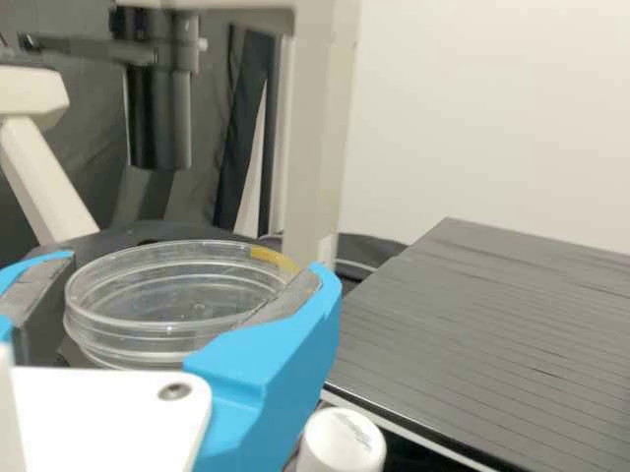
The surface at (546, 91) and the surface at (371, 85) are 36cm apart.
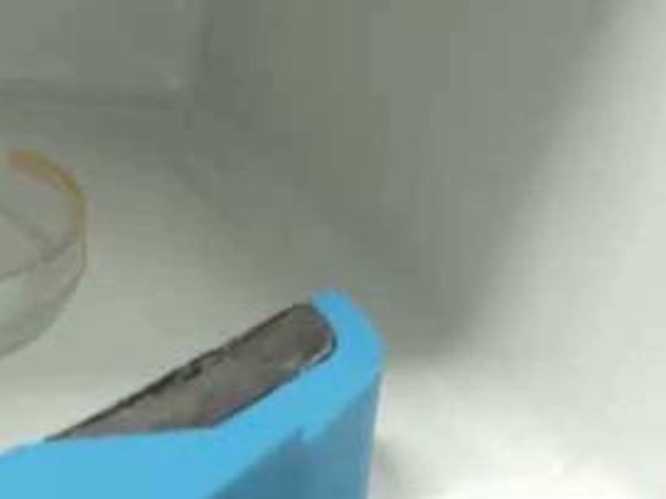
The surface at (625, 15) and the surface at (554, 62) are 2cm apart.
